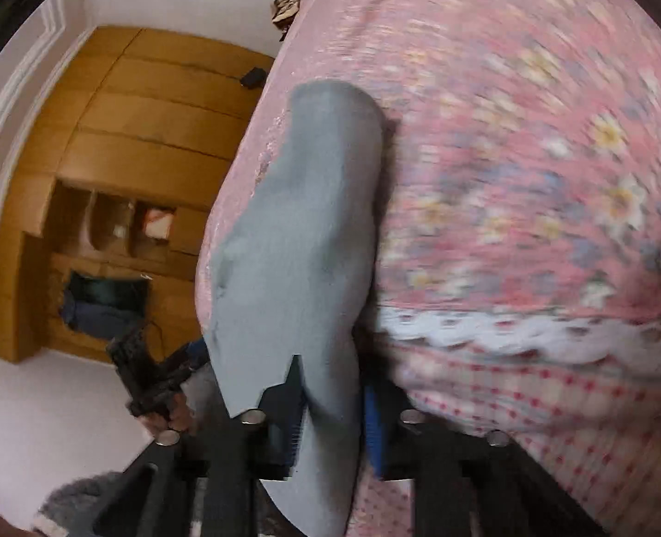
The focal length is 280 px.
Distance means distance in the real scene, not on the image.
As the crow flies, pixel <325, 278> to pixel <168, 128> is 244 centimetres.
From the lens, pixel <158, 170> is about 183 centimetres away.
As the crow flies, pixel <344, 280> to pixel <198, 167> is 232 centimetres.
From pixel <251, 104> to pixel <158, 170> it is 97 centimetres.
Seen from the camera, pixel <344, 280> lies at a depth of 11 centimetres.
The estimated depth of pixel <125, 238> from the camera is 201 centimetres.
